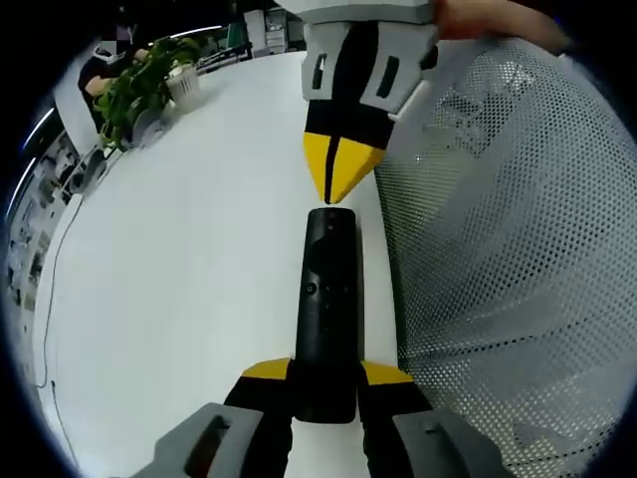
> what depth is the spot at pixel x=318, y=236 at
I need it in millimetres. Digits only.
144
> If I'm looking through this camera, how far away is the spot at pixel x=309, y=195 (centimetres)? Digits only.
19
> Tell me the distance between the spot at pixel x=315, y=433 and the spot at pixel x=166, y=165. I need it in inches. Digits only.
15
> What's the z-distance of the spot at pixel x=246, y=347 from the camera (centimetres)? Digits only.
13
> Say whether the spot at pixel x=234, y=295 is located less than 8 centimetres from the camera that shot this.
no
